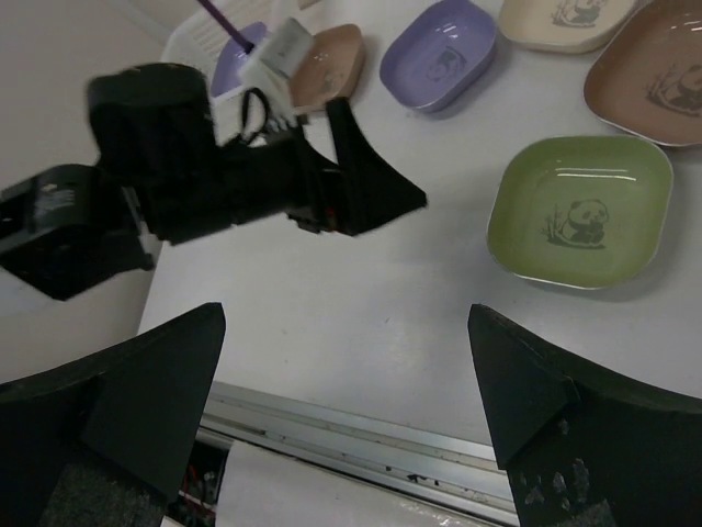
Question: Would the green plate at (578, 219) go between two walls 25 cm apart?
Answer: Yes

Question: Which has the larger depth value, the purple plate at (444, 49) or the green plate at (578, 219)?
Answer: The purple plate

